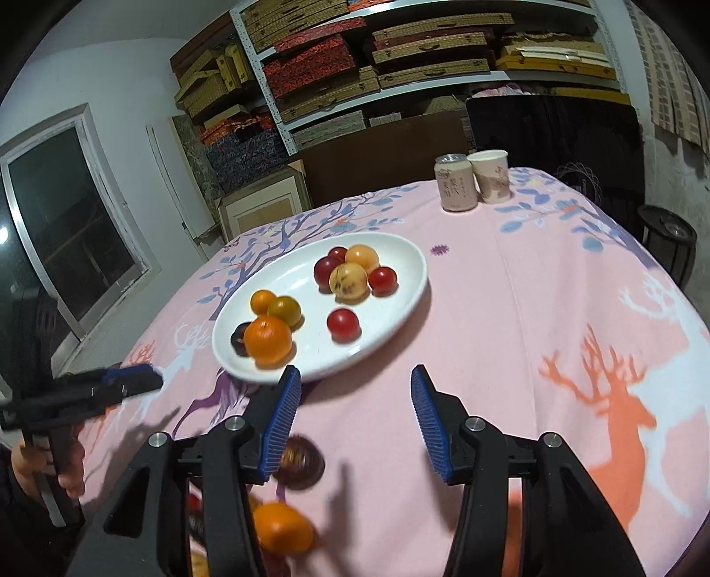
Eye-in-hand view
How far away from the viewer does the drink can at (454, 182) sit in centimeters? Format: JSON
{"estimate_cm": 39}
Camera distance of pixel (459, 172) in centimeters? Format: JSON
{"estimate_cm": 37}
The paper cup at (489, 175) farther than the white plate at (400, 249) by in centimeters? Format: JSON
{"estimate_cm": 5}
For this image, is pixel (305, 373) less than 10 centimeters away from the camera? Format: JSON
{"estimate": false}
How far does pixel (377, 198) lie from the point of view of this shot in centimeters? Format: JSON
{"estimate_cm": 58}
Calculate the distance from the white plate at (400, 249) to the drink can at (454, 182). Use centimeters. Format: JSON
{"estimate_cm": 17}
Is it pixel (289, 224) or pixel (212, 156) that's closer to the camera? Format: JSON
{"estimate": "pixel (289, 224)"}
